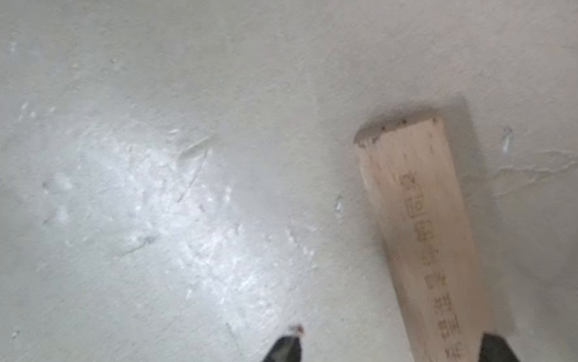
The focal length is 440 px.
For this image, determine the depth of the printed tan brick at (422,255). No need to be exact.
About 5 in.
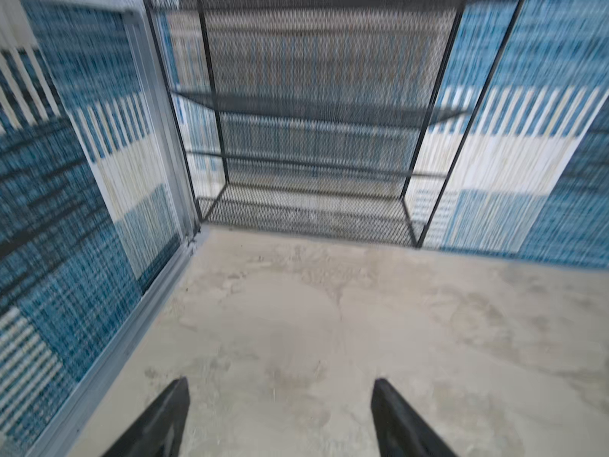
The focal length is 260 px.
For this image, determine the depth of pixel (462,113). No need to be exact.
About 16 in.
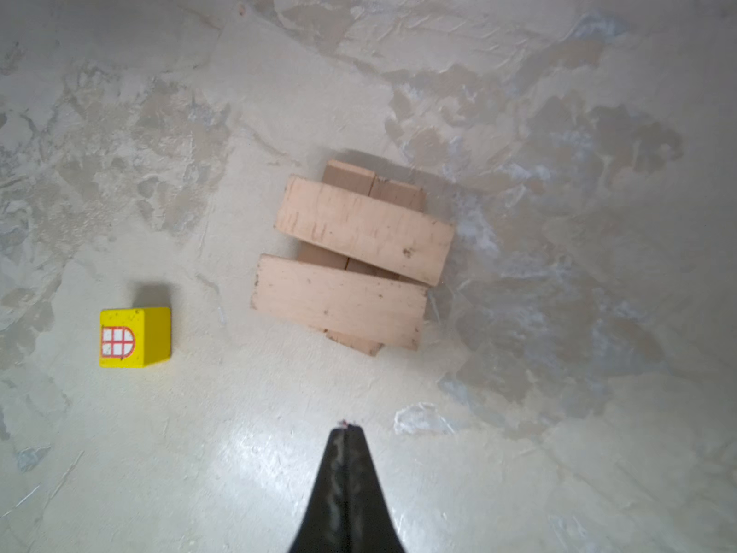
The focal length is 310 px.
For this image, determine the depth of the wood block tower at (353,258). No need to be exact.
About 6 in.
